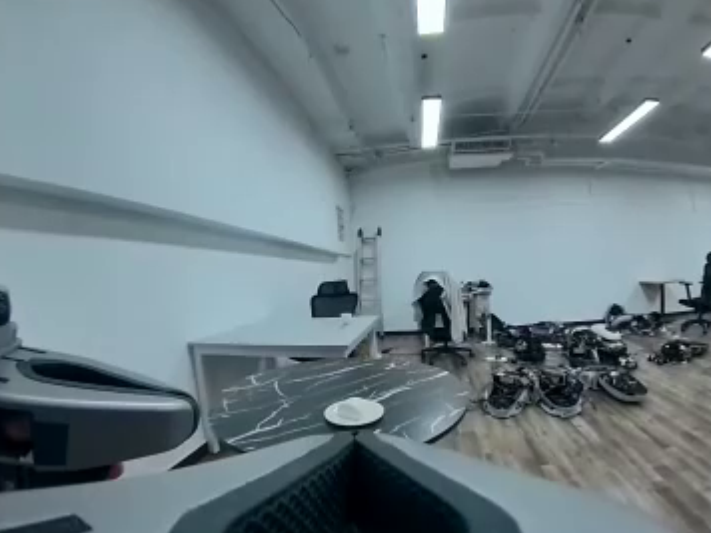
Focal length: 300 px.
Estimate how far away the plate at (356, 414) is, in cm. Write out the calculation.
Real span ≈ 14.9 cm
Edge pixels: (324, 413), (382, 413)
Span in the image = 382 − 324 = 58 px
Depth = focal length × real span ÷ span in the image = 300 × 14.9 ÷ 58 = 77.1 cm
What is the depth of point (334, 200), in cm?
435.1
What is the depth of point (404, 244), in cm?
509.9
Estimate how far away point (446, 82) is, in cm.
325.0
